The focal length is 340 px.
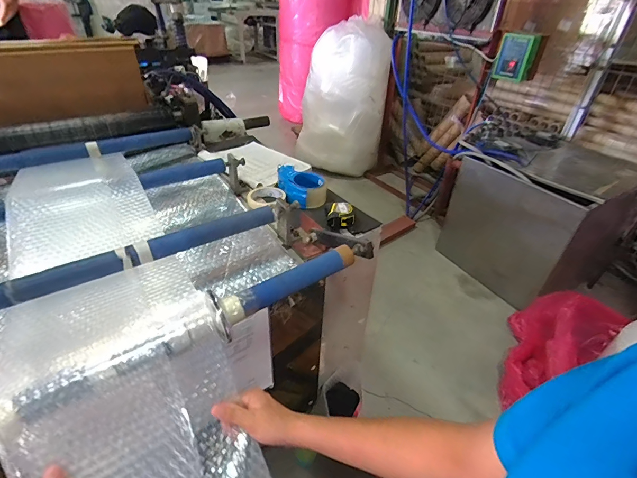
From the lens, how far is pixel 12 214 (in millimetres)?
612

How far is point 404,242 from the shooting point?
2.081m

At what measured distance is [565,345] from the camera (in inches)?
45.09

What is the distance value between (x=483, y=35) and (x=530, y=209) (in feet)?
3.119

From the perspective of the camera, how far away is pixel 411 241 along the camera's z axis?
2067mm

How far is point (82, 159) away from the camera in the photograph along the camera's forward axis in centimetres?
88.1

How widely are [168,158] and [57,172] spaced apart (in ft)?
0.939

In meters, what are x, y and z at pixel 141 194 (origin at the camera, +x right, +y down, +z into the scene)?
(-0.368, -0.093, 0.702)

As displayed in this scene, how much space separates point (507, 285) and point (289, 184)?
148.4 centimetres

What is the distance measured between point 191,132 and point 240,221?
0.526 meters

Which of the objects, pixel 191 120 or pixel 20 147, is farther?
pixel 191 120

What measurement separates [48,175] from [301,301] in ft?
2.239

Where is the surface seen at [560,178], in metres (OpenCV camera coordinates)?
(1.002, -0.249, 1.398)

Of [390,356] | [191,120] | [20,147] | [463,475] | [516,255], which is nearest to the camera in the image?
[463,475]

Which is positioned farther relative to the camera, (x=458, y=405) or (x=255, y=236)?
(x=458, y=405)

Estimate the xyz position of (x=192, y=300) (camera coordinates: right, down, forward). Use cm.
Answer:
(-21.9, 10.7, 58.6)

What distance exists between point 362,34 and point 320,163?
3.227ft

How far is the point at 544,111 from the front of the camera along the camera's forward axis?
1895 millimetres

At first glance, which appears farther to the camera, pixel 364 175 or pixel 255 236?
pixel 364 175

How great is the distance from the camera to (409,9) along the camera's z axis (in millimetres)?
1933

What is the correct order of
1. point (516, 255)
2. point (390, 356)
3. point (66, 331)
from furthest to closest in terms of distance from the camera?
1. point (516, 255)
2. point (390, 356)
3. point (66, 331)

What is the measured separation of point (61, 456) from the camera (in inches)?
14.16

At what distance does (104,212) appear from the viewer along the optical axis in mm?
651
